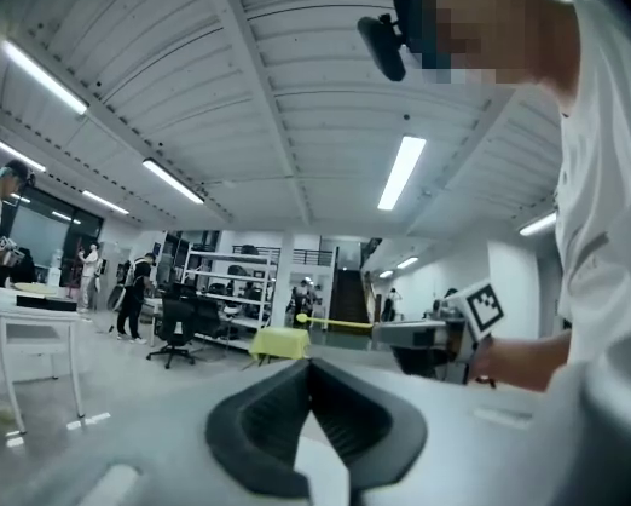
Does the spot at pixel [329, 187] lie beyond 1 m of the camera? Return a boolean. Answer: True
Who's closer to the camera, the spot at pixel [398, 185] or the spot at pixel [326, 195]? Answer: The spot at pixel [398, 185]
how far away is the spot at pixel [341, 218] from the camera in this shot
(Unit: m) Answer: 3.85 m
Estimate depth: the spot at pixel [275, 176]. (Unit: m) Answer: 2.72 m
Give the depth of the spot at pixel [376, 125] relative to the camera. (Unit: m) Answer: 1.69 m
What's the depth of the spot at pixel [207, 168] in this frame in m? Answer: 2.49 m
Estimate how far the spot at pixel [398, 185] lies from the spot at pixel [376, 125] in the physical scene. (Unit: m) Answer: 0.70 m
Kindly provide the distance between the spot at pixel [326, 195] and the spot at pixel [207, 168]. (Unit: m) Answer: 2.01 m
